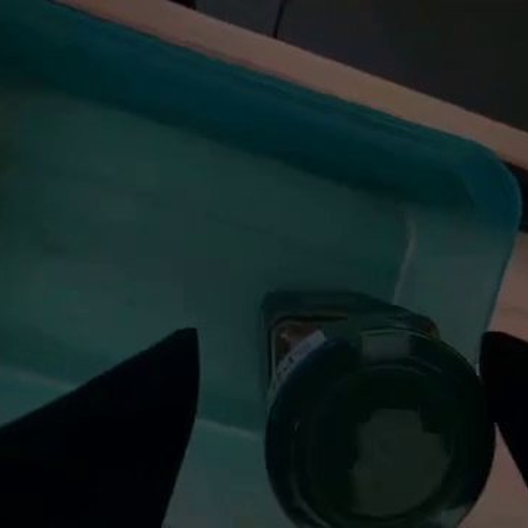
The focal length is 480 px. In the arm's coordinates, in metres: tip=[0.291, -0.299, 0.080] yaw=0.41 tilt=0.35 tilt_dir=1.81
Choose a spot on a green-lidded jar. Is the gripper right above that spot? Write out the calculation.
Green-lidded jar: pixel (377, 427)
Going straight down, the gripper lands at: (350, 347)
Gap right in the image ≈ 0.003 m
Gap up in the image ≈ -0.011 m
Image right, in the arm's axes = (cos(yaw), sin(yaw)) = (cos(0.41), sin(0.41)) = (0.917, 0.399)
Image up, in the arm's axes = (-sin(yaw), cos(yaw)) = (-0.399, 0.917)
Move = gap right × image right + gap up × image up = 0.003 × (0.917, 0.399) + (-0.011) × (-0.399, 0.917) = (0.007, -0.009) m
Target = tip + move = (0.291, -0.299) + (0.007, -0.009) = (0.298, -0.308) m
Length of the move = √(0.007² + (-0.009)²) = 0.011 m
Lined up (within 0.02 m)? 0.011 < 0.02, so yes
